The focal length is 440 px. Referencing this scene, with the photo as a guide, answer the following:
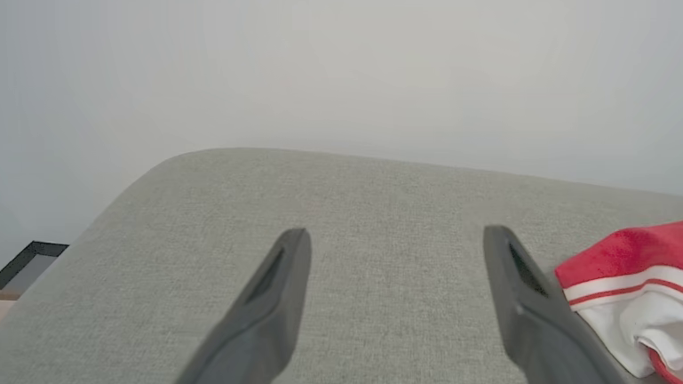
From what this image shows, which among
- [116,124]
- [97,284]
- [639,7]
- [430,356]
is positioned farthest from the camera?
[116,124]

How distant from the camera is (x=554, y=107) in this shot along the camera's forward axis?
0.564 meters

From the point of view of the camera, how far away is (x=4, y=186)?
71.8cm

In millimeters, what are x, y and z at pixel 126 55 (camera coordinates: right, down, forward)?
(-268, -172, 573)

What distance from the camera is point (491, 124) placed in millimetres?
585

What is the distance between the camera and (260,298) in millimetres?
83

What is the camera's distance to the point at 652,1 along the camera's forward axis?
47.2 cm

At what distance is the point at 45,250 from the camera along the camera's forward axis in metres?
0.811

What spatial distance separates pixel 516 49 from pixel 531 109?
93 millimetres

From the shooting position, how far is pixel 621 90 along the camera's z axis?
1.782ft

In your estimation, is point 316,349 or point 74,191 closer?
point 316,349

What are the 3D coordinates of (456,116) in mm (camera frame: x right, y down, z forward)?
(158, -104, 584)

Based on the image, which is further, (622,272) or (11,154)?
(11,154)

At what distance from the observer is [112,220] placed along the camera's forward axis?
0.376 m

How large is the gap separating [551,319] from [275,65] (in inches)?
21.11

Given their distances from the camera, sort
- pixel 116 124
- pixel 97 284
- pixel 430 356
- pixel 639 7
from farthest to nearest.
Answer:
pixel 116 124 → pixel 639 7 → pixel 97 284 → pixel 430 356

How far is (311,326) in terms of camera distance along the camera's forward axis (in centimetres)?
26.9

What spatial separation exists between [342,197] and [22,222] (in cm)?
64.9

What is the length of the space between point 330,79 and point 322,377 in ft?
1.329

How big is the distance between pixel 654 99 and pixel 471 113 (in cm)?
26.2

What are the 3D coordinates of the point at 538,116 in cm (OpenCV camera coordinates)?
(27.5, -10.5, 57.4)

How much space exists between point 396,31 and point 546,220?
306 millimetres
